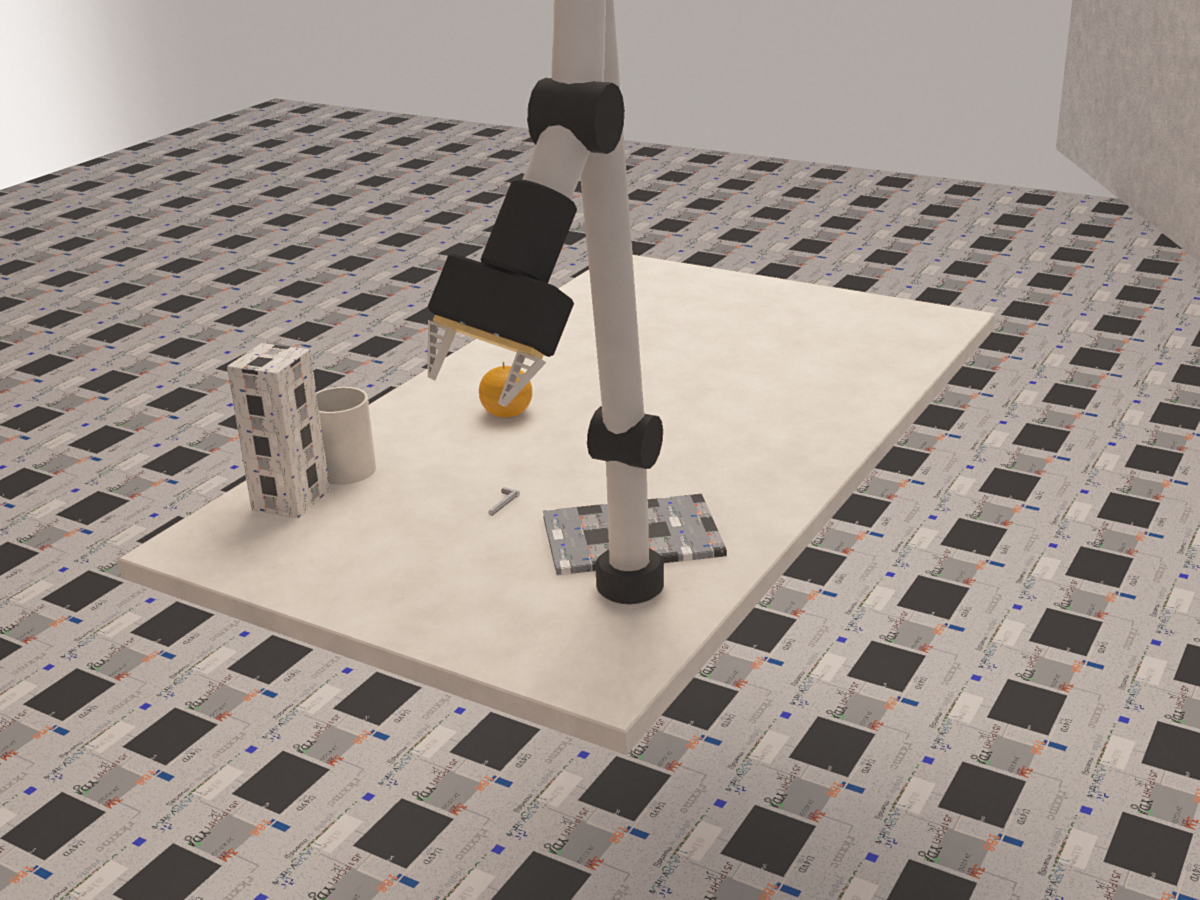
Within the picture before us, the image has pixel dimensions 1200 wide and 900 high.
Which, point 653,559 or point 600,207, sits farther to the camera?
point 653,559

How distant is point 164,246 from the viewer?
5.584 m

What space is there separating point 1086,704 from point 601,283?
187.8 cm

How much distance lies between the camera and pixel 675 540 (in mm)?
1645

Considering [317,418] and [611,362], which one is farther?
[317,418]

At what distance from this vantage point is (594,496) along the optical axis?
176.4 cm

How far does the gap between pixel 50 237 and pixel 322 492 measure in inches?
175.74

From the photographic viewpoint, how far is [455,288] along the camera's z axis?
1.169 m

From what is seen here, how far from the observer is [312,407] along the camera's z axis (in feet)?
5.692

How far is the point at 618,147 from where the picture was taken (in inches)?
51.49

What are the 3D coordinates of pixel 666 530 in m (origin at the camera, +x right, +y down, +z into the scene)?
(0.078, 0.094, 1.666)

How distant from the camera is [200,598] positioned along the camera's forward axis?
1.622 meters

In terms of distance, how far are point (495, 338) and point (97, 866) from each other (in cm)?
180.2

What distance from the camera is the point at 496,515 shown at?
1731mm

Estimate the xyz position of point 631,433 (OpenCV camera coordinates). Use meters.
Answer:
(0.032, -0.017, 1.460)

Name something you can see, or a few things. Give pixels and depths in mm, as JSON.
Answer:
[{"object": "book", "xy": [668, 528], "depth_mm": 1670}, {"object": "mug", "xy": [346, 434], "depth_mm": 1786}]

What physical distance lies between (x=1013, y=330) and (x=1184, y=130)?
119.6 cm

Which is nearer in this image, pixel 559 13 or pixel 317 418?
pixel 559 13
